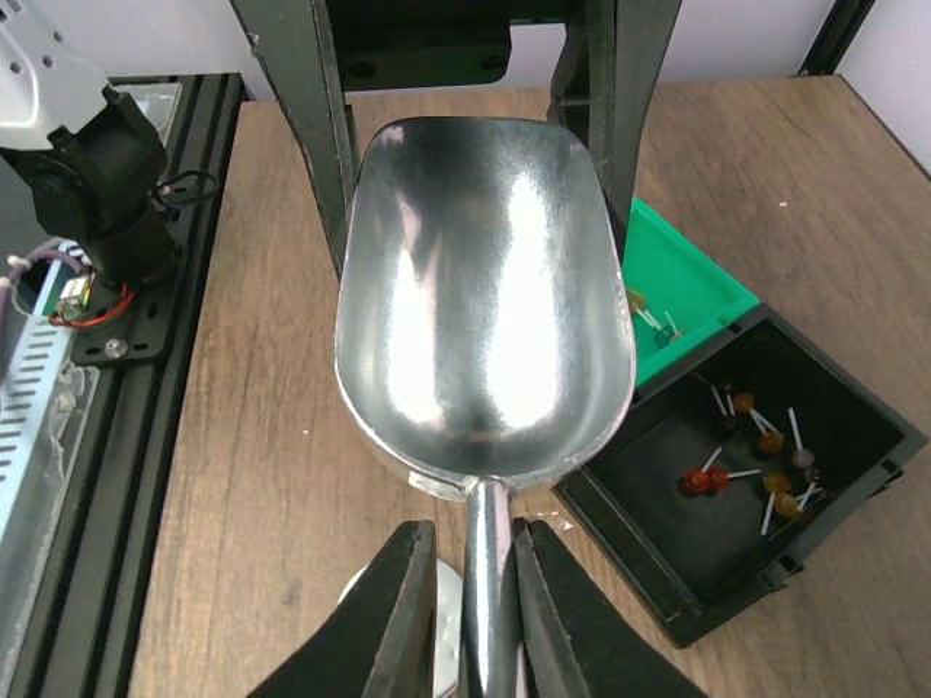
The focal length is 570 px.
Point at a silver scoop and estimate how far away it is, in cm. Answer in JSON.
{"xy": [486, 333], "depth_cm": 12.2}
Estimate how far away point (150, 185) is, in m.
0.413
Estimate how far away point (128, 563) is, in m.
0.350
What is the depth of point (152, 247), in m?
0.444
